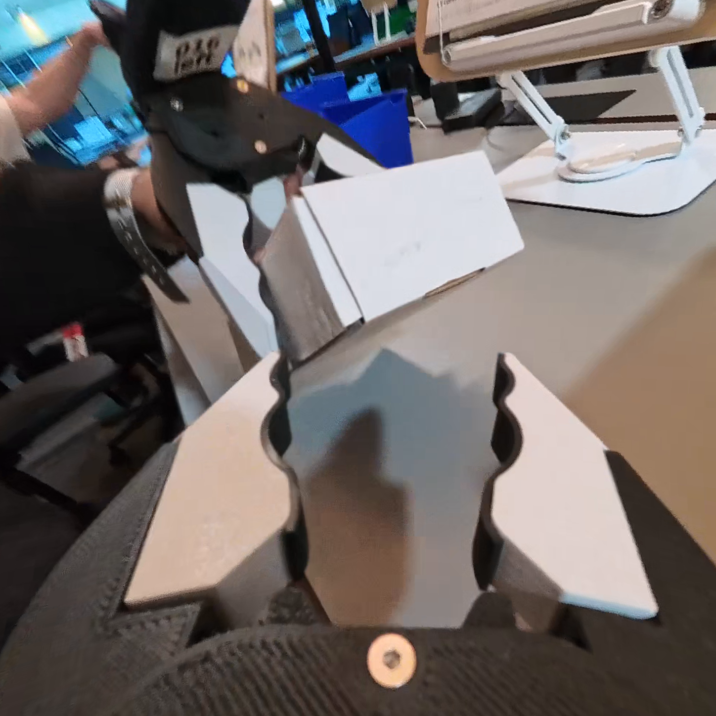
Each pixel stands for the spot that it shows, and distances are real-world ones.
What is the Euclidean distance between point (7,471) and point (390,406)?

39.2 cm.

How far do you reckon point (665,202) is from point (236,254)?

35.6 cm.

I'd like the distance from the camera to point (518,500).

7.2 cm.

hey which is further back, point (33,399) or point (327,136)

Point (33,399).

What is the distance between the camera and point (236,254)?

19.8 cm.

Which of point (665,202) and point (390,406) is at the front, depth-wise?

Point (390,406).

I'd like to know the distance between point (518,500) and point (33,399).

50.1 cm.

